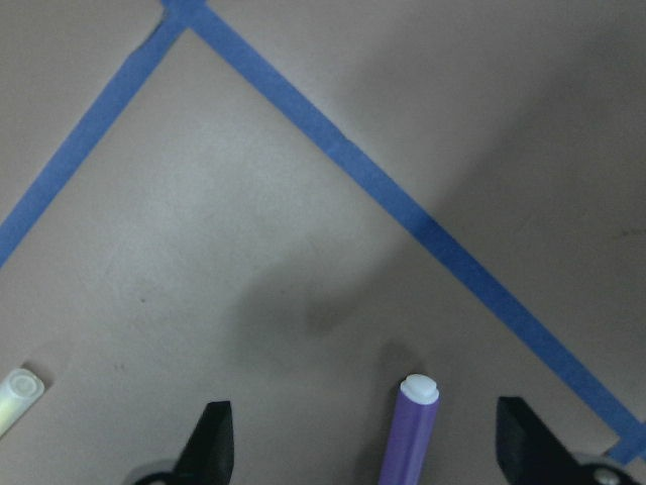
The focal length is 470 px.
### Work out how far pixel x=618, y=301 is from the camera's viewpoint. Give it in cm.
17.5

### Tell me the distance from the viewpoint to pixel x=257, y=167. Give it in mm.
175

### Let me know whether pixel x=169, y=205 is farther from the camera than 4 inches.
Yes

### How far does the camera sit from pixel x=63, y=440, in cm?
19.9

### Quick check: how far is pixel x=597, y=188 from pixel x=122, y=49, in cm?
17.8

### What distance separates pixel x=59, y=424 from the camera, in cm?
19.8

